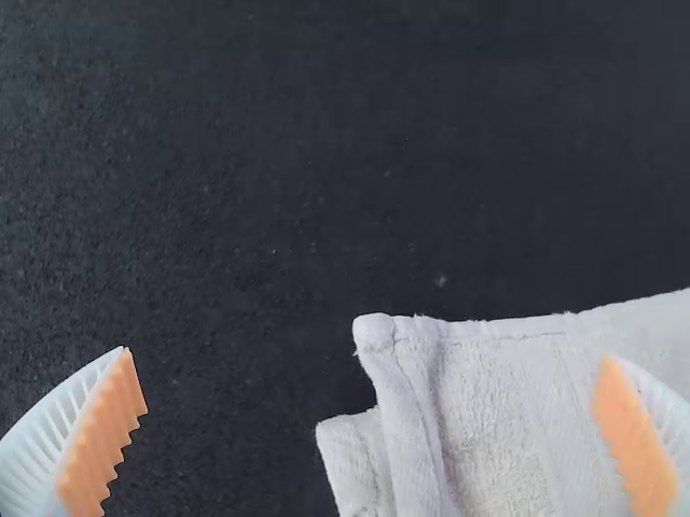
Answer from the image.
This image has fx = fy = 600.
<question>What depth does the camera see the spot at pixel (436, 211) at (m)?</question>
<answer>0.235 m</answer>
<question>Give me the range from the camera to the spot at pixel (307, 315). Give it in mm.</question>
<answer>218 mm</answer>
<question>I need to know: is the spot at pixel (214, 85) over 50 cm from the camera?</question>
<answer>No</answer>
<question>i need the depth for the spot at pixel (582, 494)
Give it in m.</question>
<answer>0.203 m</answer>
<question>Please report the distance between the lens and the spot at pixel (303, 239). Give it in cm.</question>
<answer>22.5 cm</answer>
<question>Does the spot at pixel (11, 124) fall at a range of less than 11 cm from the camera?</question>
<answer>No</answer>
